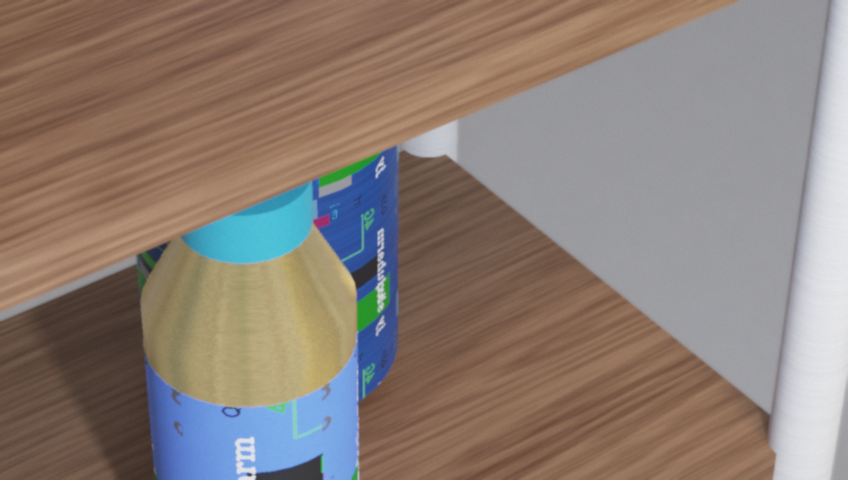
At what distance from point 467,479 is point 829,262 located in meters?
0.11

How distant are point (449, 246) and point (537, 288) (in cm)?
3.1

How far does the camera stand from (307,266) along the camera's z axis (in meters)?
0.51

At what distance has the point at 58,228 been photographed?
0.41m

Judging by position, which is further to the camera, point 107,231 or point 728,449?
point 728,449

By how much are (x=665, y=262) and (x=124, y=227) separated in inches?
75.34

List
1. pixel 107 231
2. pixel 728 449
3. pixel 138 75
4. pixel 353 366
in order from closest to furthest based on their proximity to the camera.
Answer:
pixel 107 231, pixel 138 75, pixel 353 366, pixel 728 449

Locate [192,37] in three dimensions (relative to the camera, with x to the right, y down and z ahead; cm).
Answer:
(-4.6, -4.0, 46.0)

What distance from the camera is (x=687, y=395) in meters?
0.62

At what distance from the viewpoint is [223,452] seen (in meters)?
0.53

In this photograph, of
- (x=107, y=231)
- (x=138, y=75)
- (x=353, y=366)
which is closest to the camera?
(x=107, y=231)

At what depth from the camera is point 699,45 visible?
8.590 ft

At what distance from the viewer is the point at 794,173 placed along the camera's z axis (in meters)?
2.43

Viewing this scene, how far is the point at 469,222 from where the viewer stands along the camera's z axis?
0.68 m

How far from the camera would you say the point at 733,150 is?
2461 mm

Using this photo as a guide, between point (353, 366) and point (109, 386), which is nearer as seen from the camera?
point (353, 366)

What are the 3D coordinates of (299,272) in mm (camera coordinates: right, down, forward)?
(-27, 7, 510)

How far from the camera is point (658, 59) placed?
8.514ft

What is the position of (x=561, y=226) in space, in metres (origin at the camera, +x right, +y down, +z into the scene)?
(0.139, -0.014, 2.355)

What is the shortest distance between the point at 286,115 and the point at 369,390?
184mm

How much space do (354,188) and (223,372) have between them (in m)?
0.07
